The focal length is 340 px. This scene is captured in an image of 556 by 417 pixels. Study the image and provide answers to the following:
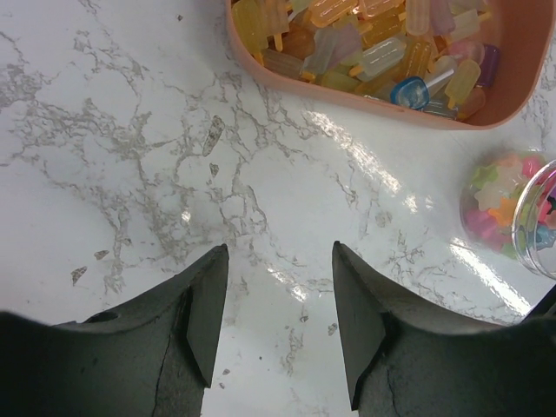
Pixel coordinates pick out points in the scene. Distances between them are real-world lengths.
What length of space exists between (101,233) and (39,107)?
8.3 centimetres

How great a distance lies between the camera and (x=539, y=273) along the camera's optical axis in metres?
0.217

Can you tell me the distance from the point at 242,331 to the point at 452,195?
188 millimetres

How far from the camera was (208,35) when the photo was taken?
0.207 m

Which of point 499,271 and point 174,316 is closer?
point 174,316

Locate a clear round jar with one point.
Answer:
(521, 217)

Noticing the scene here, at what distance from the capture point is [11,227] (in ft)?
0.685

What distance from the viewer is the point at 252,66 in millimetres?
184

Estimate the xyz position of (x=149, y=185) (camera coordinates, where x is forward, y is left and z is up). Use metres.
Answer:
(0.219, 0.086, 0.016)

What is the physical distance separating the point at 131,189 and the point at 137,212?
1.5 cm

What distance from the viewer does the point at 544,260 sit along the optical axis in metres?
0.281

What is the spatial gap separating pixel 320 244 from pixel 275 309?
58mm

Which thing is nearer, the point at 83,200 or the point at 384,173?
the point at 83,200

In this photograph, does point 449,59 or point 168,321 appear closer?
point 168,321

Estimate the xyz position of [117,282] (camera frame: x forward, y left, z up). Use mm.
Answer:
(227, 111, -49)

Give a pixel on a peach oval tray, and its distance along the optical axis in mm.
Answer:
[347,97], 191 mm

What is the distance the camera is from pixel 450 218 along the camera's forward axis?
0.263 meters

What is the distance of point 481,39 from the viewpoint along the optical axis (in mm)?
228

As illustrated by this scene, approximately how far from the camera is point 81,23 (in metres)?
0.194
